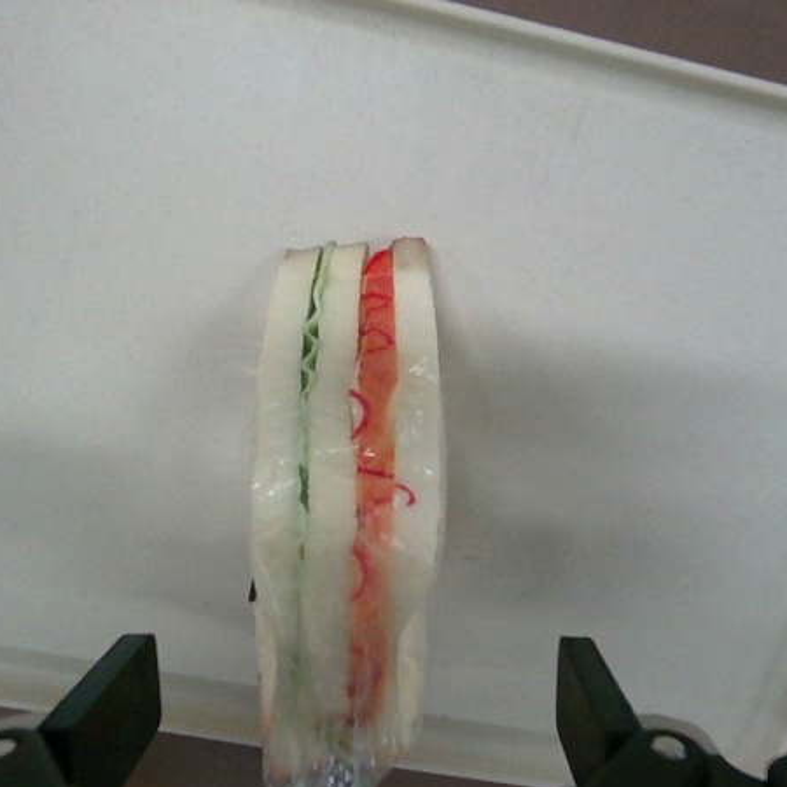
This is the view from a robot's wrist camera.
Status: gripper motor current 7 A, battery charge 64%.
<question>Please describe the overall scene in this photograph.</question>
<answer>A sandwich in clear plastic wrapping rests on a white surface with raised edges, with its layered fillings visible between slices of white bread. Two dark gripper fingers appear at the lower left and lower right. A brown area is visible beyond the edges of the white surface.</answer>
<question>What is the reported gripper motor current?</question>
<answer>The reported gripper motor current is 7 A.</answer>
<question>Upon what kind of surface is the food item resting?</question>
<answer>A white, tray-like surface.</answer>
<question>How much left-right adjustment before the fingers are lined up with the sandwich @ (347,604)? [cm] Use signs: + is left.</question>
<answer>0.4</answer>
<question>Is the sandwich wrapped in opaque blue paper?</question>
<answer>No, the sandwich is wrapped in clear plastic.</answer>
